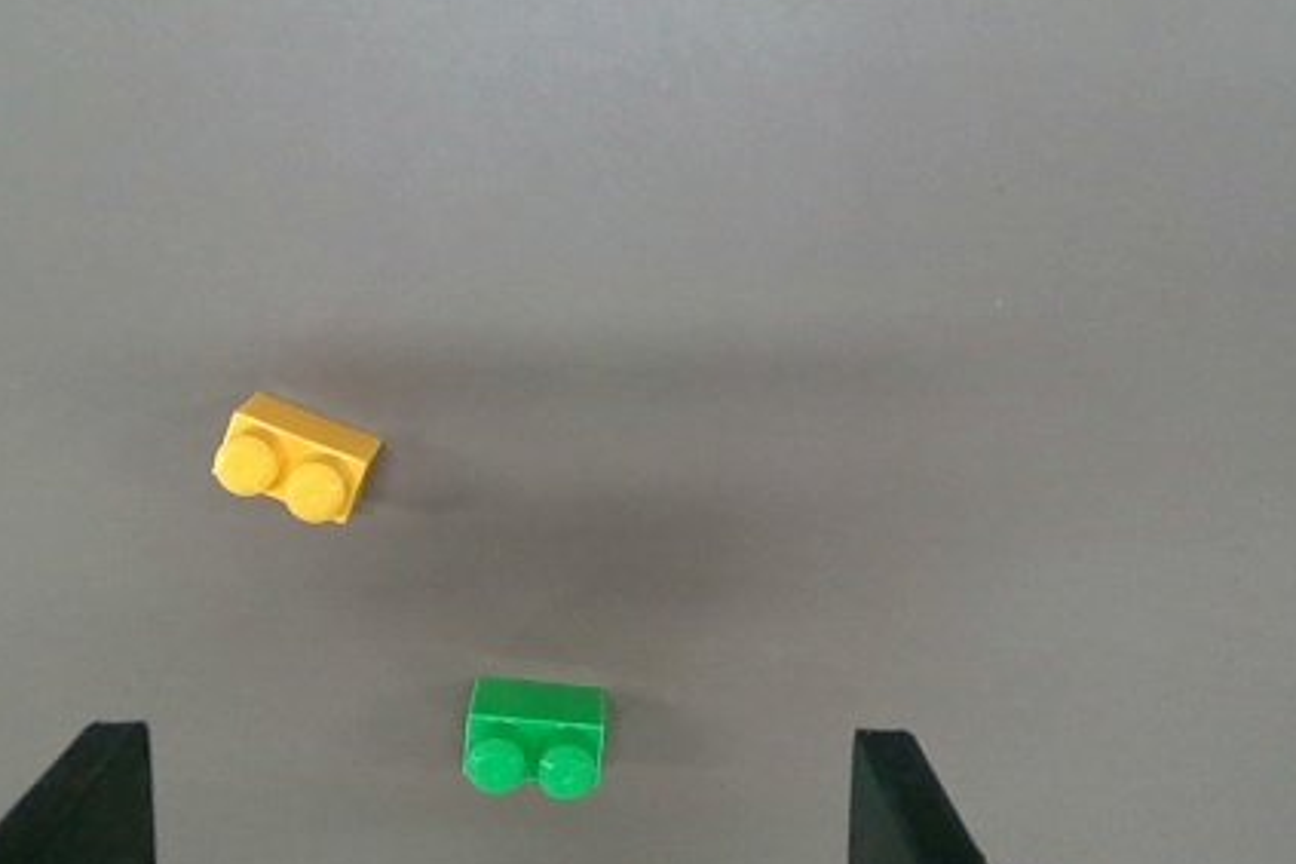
If this photo were flipped left-to-right, would the green brick located at column 534, row 736 appear to the right or left of the yellow block located at column 301, row 454? Format: JSON
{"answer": "left"}
Starting at the green brick located at column 534, row 736 and applying the offset to the yellow block located at column 301, row 454 twice, on which side of the yellow block located at column 301, row 454 do you land, left or right? Format: JSON
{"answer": "left"}
